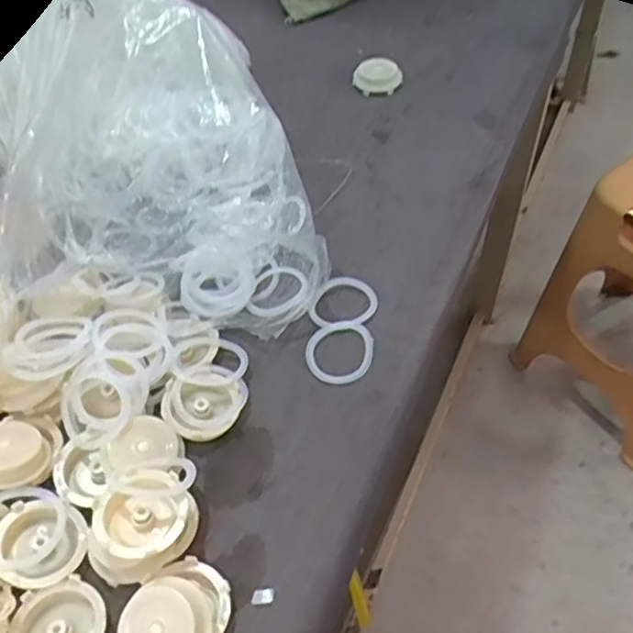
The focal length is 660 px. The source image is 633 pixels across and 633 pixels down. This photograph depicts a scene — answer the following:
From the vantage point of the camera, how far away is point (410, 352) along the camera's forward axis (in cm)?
54.4

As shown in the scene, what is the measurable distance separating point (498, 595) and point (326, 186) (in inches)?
31.21

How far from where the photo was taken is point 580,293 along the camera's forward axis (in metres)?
1.57

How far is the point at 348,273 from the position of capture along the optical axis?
0.60 metres

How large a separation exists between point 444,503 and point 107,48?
0.92 meters

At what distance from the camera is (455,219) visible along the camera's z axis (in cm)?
66.0

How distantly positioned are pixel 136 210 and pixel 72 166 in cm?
8.7

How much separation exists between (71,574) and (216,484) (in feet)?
0.36

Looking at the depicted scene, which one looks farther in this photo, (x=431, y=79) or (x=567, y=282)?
(x=567, y=282)

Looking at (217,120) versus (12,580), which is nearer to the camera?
(12,580)

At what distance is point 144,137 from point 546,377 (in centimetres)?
101.6

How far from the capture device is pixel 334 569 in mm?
433

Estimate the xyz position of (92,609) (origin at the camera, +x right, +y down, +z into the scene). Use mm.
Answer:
(-142, 186, 419)

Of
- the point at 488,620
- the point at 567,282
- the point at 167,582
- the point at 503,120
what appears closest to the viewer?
the point at 167,582

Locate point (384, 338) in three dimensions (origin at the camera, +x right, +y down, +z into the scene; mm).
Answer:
(57, 18, 547)

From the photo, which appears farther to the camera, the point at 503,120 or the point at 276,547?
the point at 503,120

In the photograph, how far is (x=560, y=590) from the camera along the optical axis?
43.41 inches

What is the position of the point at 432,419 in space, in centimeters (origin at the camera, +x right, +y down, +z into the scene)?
(22.8, 20.3, 129.4)

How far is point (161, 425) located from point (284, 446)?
0.300 feet

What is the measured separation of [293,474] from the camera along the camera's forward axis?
1.556ft

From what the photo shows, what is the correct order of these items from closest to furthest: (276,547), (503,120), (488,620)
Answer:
(276,547) → (503,120) → (488,620)

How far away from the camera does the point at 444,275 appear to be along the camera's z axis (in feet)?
2.02

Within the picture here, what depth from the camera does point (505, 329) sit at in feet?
4.95
